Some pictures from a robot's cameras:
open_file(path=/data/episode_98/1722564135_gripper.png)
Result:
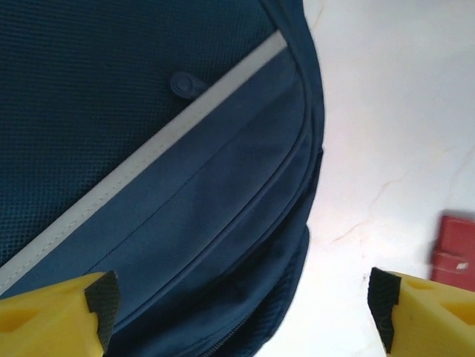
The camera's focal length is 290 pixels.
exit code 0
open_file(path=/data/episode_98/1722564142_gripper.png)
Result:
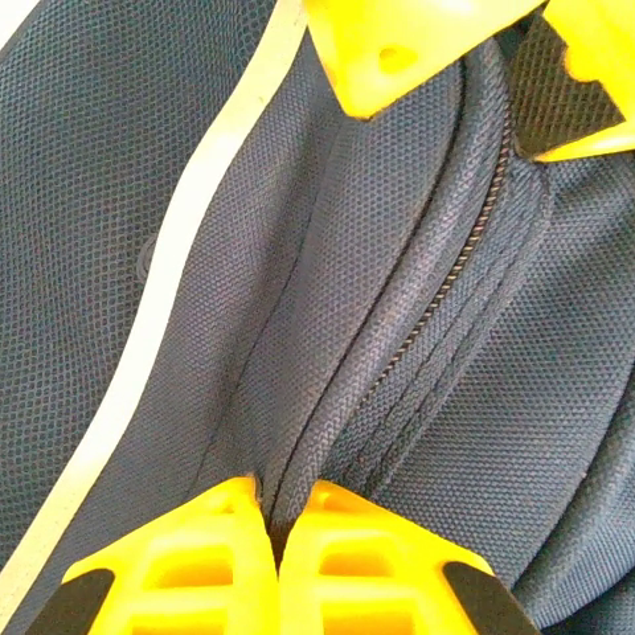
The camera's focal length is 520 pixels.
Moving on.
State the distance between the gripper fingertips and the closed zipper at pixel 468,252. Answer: It's 55 mm.
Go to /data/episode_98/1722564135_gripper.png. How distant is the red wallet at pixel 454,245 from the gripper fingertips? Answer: The fingertips are 352 mm from the red wallet at pixel 454,245.
